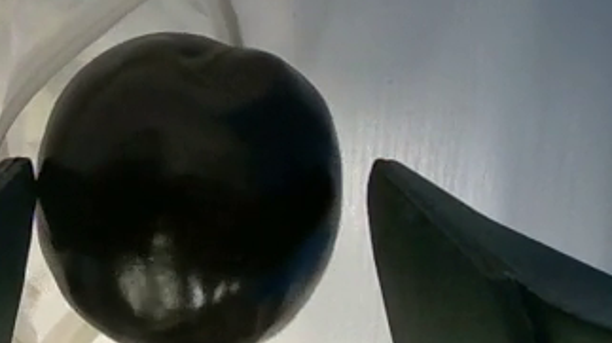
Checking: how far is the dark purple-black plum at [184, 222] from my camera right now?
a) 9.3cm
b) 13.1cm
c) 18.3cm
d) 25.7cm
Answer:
b
